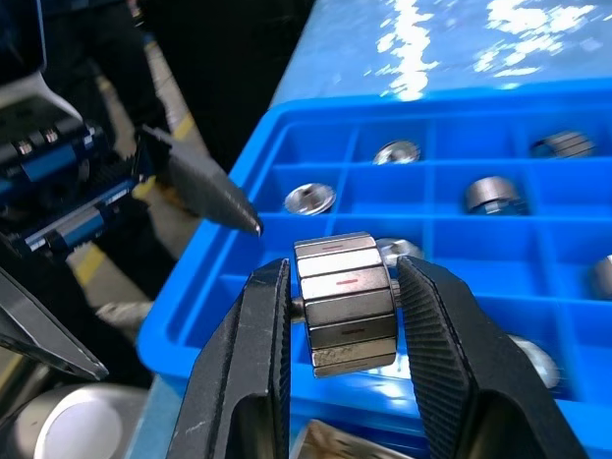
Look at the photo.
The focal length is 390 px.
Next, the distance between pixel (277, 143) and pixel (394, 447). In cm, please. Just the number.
20.4

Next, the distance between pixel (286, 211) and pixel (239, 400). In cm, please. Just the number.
20.9

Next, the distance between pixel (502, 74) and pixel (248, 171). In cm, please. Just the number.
27.8

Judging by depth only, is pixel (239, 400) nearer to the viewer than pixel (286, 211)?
Yes

